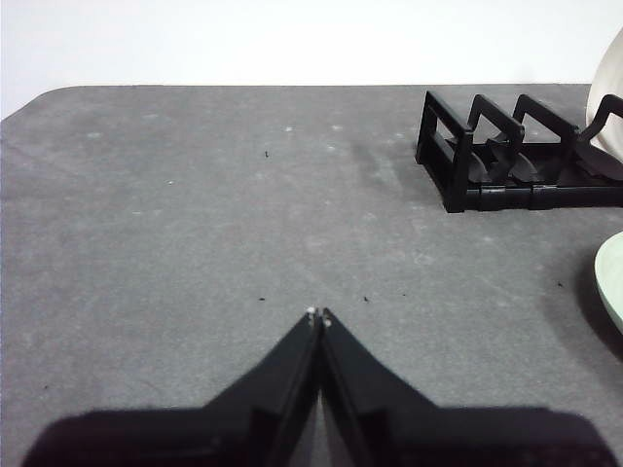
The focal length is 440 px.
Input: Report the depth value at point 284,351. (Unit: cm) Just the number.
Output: 10.1
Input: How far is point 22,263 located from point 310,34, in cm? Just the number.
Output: 55.0
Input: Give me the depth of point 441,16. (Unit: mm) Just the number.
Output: 714
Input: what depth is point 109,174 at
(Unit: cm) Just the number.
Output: 45.4
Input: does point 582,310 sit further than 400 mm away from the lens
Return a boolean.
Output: false
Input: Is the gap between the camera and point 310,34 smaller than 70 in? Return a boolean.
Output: true
